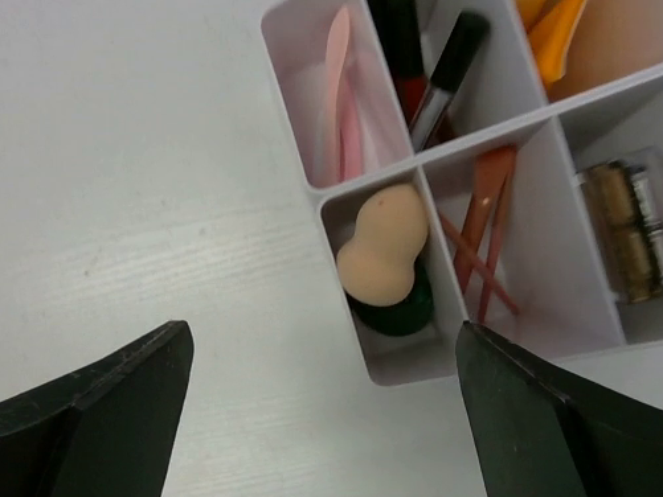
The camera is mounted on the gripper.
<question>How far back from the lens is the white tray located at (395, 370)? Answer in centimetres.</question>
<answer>25.8</answer>
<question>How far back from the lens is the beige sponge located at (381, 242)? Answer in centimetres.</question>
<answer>22.9</answer>
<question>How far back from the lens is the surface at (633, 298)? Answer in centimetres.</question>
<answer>18.1</answer>
